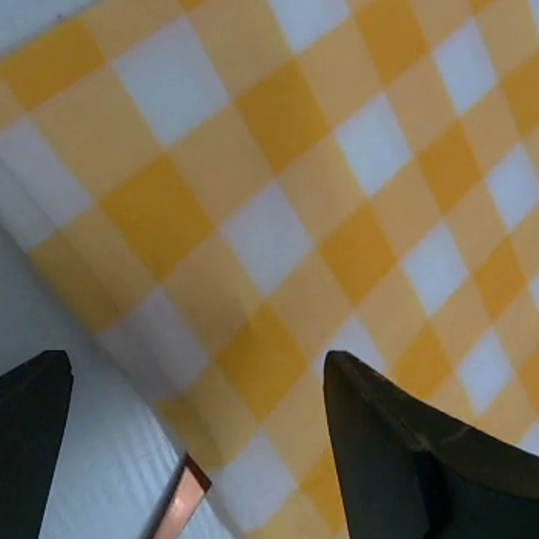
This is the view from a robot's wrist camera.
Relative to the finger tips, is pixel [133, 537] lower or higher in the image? Pixel [133, 537] is lower in the image.
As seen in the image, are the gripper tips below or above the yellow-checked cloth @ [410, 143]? The gripper tips appear below the yellow-checked cloth @ [410, 143] in the image.
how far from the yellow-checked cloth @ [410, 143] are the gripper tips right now About 111 millimetres straight-line.
